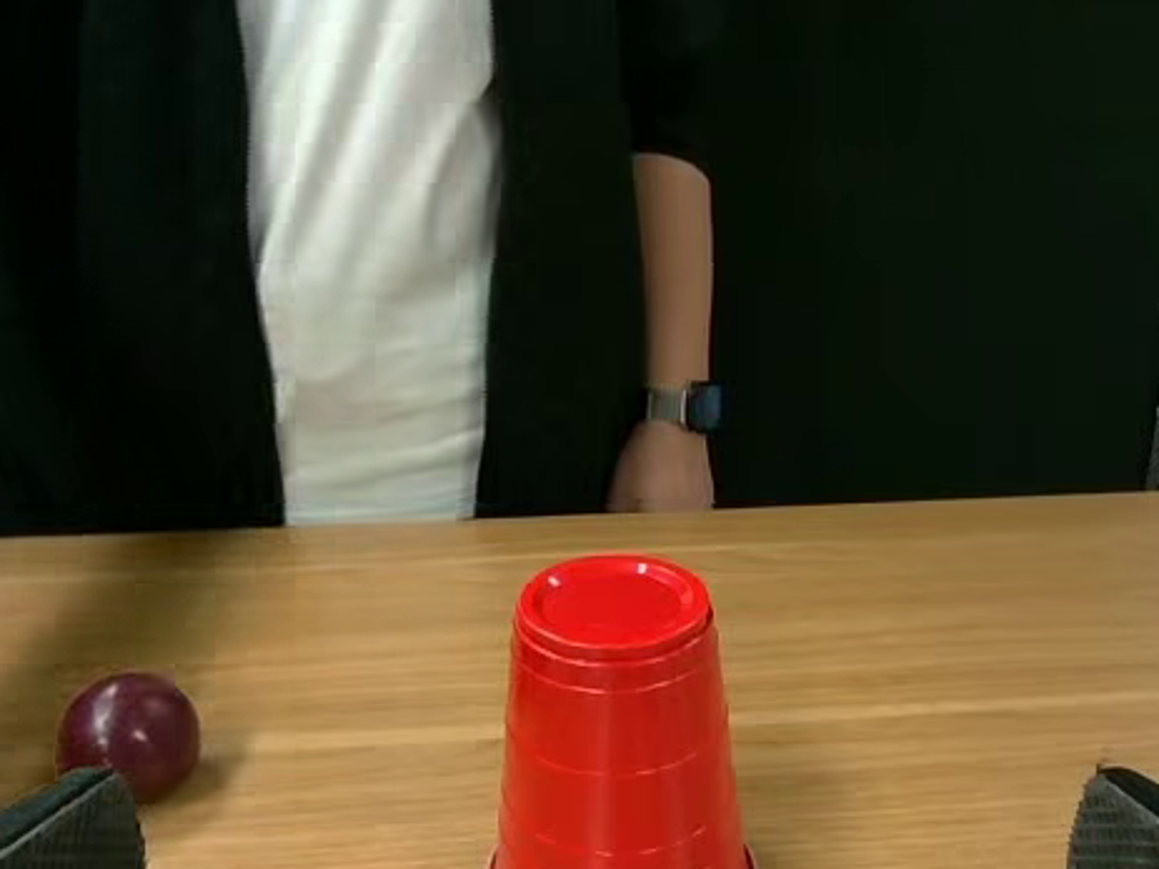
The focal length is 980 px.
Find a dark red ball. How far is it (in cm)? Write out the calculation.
Position in the image: (128, 730)
Edges: (69, 707), (200, 758)
Size in pixels = √((200 − 69)² + (758 − 707)²) = 141 px
True size ≈ 5.6 cm
Distance from the camera = focal length × true size / size in pixels = 980 × 5.6 / 141 = 38.9 cm
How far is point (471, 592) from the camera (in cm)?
55.5
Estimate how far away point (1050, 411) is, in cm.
91.1
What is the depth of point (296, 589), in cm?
56.4
